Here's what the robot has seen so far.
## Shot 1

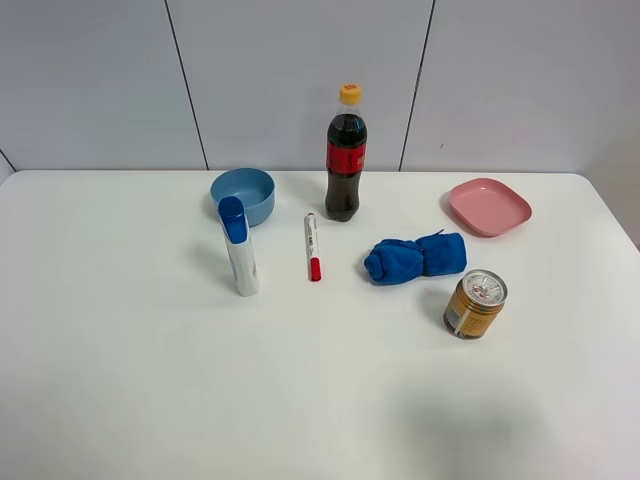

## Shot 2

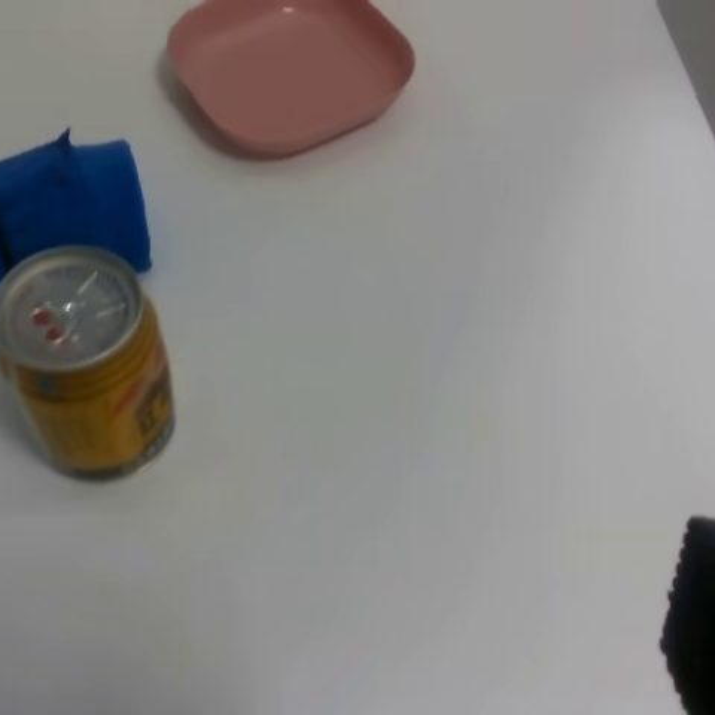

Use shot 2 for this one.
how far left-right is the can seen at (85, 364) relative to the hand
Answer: About 7.9 cm to the left, I think.
